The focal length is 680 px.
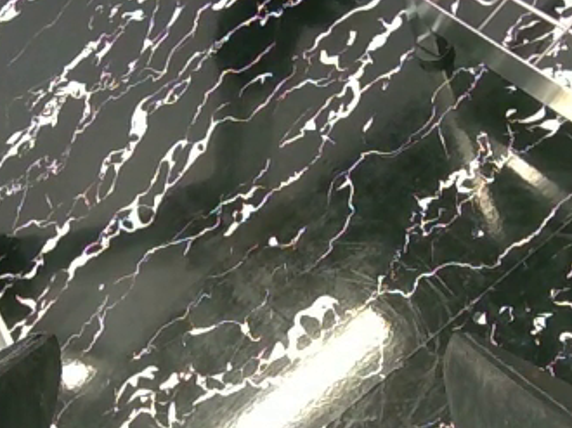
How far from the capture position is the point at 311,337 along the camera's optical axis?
0.401 meters

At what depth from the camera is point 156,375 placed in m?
0.431

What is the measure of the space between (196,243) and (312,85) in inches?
5.20

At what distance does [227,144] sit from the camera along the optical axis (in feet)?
1.562

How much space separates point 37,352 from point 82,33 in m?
0.498

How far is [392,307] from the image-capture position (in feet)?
1.275

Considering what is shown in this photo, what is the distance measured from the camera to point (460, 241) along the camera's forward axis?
388 millimetres

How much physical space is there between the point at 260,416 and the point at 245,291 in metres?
0.079

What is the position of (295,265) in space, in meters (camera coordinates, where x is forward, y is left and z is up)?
(0.422, -0.006, -0.033)

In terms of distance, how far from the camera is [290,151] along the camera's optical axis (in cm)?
45.5

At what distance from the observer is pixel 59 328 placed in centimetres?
47.6

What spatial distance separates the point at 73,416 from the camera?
44.4 cm

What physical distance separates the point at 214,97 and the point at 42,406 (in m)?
0.382

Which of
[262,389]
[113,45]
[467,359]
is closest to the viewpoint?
[467,359]

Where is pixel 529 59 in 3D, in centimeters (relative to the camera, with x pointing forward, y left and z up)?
(41.3, -14.4, 9.1)

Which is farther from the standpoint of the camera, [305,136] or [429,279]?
[305,136]

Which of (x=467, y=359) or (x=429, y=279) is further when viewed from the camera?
(x=429, y=279)

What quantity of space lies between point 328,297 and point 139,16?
29.7cm

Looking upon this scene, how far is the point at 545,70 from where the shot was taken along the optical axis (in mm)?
407

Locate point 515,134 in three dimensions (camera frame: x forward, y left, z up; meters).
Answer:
(0.399, -0.132, 0.045)

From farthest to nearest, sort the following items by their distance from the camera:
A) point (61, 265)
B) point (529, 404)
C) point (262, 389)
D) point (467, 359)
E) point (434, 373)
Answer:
1. point (61, 265)
2. point (262, 389)
3. point (434, 373)
4. point (467, 359)
5. point (529, 404)

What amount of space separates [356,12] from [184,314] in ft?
0.771

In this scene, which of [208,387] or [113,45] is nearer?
[208,387]
